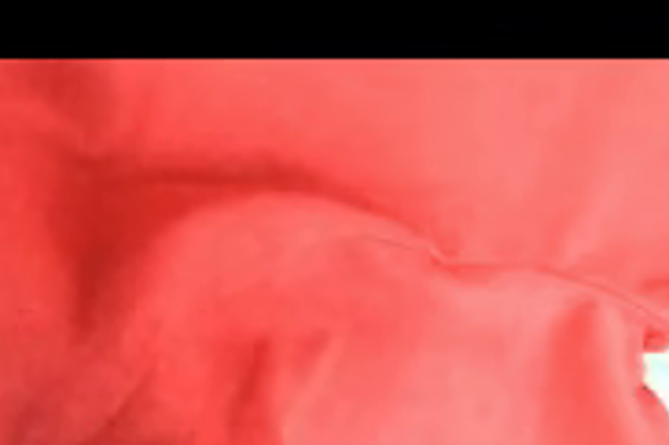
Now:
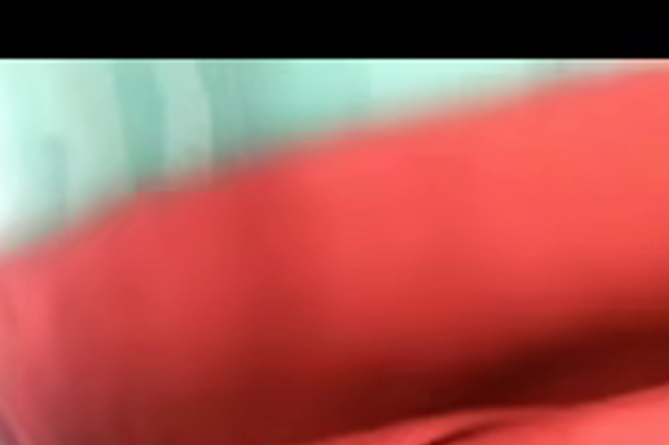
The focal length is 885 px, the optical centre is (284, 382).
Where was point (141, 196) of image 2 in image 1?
out of view
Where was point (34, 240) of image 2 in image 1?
out of view
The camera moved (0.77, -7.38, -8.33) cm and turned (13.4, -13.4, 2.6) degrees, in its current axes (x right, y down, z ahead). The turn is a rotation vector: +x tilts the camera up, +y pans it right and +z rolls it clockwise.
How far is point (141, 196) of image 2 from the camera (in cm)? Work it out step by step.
In image 1: out of view, so can't triangulate
Depth ≈ 26.5 cm
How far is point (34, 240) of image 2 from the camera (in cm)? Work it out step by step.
In image 1: out of view, so can't triangulate
Depth ≈ 26.0 cm
